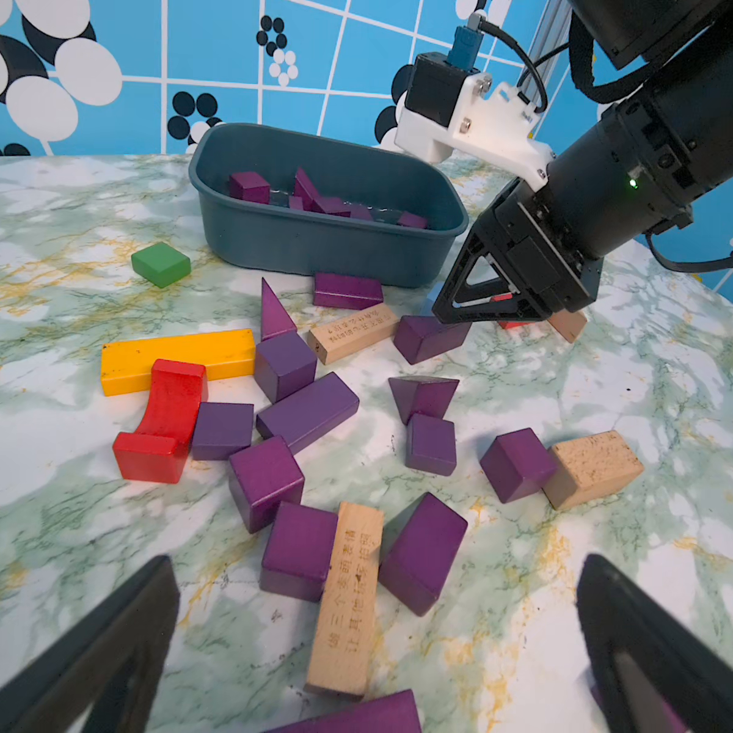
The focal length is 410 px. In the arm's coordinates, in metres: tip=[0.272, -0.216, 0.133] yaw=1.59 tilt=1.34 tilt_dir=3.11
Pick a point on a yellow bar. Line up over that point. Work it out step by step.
Yellow bar: pixel (176, 351)
Spot straight below the gripper: (308, 699)
Error right in the picture ~ -0.106 m
Error up in the picture ~ 0.159 m
Picture right, in the arm's axes = (cos(yaw), sin(yaw)) = (cos(1.59), sin(1.59)) = (-0.019, 1.000)
Picture up, in the arm's axes = (-sin(yaw), cos(yaw)) = (-1.000, -0.019)
Move = error right * picture right + error up * picture up = -0.106 * (-0.019, 1.000) + 0.159 * (-1.000, -0.019) = (-0.157, -0.109) m
Target = tip + move = (0.272, -0.216) + (-0.157, -0.109) = (0.115, -0.325) m
Distance to move = sqrt((-0.157)**2 + (-0.109)**2) = 0.191 m
Lined up before the move (within 0.02 m)? 0.191 >= 0.02, so no
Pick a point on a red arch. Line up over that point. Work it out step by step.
Red arch: pixel (163, 419)
Spot straight below the gripper: (308, 699)
Error right in the picture ~ -0.097 m
Error up in the picture ~ 0.111 m
Picture right, in the arm's axes = (cos(yaw), sin(yaw)) = (cos(1.59), sin(1.59)) = (-0.019, 1.000)
Picture up, in the arm's axes = (-sin(yaw), cos(yaw)) = (-1.000, -0.019)
Move = error right * picture right + error up * picture up = -0.097 * (-0.019, 1.000) + 0.111 * (-1.000, -0.019) = (-0.109, -0.099) m
Target = tip + move = (0.272, -0.216) + (-0.109, -0.099) = (0.163, -0.315) m
Distance to move = sqrt((-0.109)**2 + (-0.099)**2) = 0.147 m
Lined up before the move (within 0.02 m)? 0.147 >= 0.02, so no
